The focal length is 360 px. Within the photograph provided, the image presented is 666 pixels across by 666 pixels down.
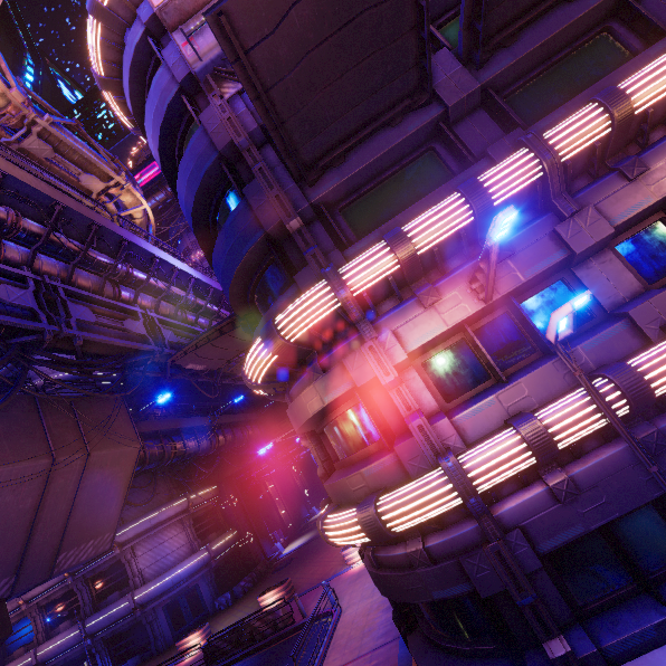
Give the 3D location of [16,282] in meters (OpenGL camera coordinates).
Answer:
(-10.87, 1.73, -12.33)

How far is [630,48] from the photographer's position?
29.1 feet

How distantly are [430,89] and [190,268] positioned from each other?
16.3 meters

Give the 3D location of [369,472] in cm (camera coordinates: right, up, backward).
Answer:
(84, -320, -812)

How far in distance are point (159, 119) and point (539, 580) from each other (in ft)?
53.6

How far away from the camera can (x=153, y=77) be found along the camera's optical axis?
11.9m

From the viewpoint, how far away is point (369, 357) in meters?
8.06

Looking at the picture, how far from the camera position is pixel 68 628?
2769 cm

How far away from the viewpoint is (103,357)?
595 inches

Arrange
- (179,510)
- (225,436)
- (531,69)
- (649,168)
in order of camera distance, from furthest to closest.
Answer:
(179,510), (225,436), (531,69), (649,168)

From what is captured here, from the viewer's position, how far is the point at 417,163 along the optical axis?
972 cm

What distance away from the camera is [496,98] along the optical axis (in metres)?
8.93

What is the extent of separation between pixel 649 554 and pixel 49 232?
19418 millimetres

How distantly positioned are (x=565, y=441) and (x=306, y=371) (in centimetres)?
565

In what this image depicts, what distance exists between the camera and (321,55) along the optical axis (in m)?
7.21

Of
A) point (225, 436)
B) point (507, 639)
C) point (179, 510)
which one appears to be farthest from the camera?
point (179, 510)

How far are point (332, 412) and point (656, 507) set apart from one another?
23.0 feet

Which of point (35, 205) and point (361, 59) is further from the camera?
point (35, 205)

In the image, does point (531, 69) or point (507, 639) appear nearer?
point (507, 639)

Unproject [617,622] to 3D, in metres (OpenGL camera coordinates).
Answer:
(5.34, -5.45, -6.58)

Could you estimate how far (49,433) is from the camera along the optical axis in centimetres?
1353

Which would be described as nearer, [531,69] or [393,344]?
[393,344]

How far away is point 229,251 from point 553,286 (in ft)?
27.9
